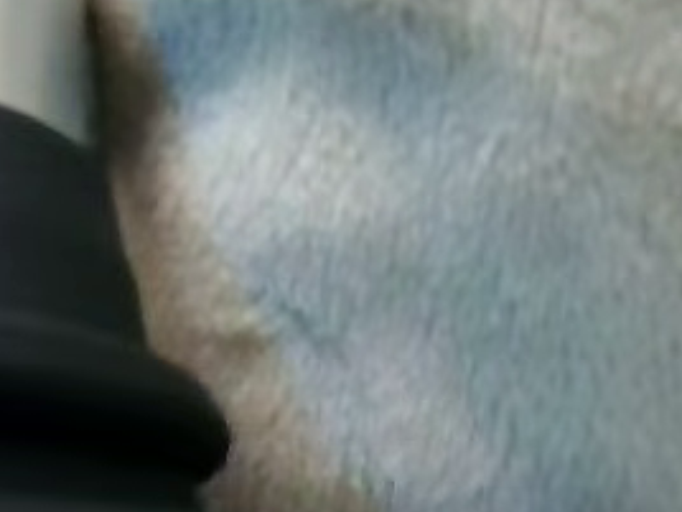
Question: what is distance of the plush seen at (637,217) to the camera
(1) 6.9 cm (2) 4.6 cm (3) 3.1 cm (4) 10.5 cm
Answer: (1) 6.9 cm

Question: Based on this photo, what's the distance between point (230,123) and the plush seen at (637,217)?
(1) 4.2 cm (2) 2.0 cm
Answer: (1) 4.2 cm

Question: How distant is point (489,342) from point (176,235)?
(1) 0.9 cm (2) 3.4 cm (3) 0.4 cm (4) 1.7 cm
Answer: (2) 3.4 cm

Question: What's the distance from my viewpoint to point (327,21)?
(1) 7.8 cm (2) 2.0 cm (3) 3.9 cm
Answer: (1) 7.8 cm

